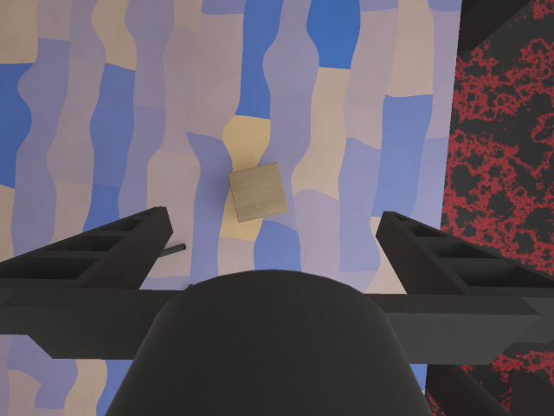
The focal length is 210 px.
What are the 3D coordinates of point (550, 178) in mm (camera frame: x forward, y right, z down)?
(988, 1282, -136)

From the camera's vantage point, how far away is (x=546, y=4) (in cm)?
98.2

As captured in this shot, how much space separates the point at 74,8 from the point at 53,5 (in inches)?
0.96

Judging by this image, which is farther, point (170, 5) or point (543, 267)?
point (543, 267)

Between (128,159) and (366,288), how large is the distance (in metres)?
0.271

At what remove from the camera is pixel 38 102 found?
0.222m

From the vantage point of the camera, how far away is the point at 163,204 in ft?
0.705

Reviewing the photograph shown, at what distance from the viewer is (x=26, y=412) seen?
0.741 feet

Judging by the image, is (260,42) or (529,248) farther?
(529,248)

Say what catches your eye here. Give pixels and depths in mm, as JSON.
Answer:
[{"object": "block", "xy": [258, 192], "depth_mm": 177}]

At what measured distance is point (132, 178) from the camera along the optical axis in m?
0.216

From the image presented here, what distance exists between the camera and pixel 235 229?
21.1 centimetres

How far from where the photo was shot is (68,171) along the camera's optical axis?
0.221 m

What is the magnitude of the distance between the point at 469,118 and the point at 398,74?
3.868 ft

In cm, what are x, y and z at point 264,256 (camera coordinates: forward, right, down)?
(20.9, -1.2, 4.9)

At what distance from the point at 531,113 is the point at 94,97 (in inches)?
63.84

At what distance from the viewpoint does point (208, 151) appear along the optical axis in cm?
21.2

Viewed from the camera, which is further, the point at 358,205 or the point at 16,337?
the point at 16,337
